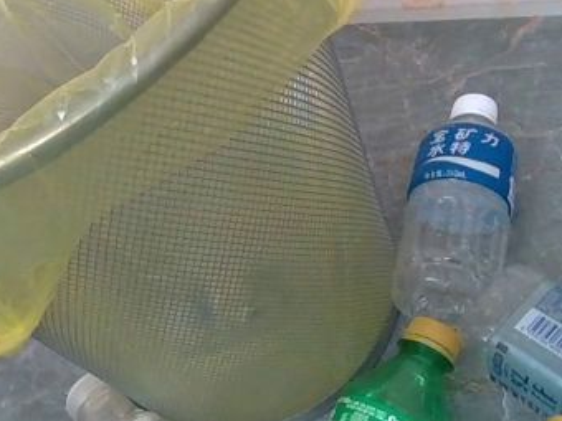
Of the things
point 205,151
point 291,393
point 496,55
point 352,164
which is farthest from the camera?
point 496,55

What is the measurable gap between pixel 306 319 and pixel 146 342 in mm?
84

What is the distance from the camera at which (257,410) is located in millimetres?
377

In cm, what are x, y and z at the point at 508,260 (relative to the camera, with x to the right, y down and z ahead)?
(14.4, 3.2, 43.1)

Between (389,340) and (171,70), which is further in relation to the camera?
(389,340)

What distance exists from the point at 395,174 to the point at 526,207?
0.098m

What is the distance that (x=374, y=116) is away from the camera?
0.549 meters

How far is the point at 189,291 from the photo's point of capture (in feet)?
0.891

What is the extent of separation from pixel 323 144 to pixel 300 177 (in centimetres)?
2.0

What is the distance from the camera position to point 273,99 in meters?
0.241

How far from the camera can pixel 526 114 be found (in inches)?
19.54

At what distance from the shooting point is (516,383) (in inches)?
13.50

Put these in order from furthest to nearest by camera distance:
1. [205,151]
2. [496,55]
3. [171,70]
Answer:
[496,55] → [205,151] → [171,70]

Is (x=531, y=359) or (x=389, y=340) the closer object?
(x=531, y=359)

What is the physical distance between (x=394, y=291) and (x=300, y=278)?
0.350 feet

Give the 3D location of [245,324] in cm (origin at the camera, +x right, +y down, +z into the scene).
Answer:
(-1.7, 5.4, 30.6)

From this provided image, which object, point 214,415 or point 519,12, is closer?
point 214,415

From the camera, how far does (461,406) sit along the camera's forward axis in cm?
38.3

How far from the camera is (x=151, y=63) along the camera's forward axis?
0.613ft

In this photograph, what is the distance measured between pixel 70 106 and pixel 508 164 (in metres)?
0.309

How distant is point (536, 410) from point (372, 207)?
134mm

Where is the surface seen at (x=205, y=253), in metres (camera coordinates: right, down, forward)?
(-0.031, 0.017, 0.260)

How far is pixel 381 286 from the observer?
1.301ft
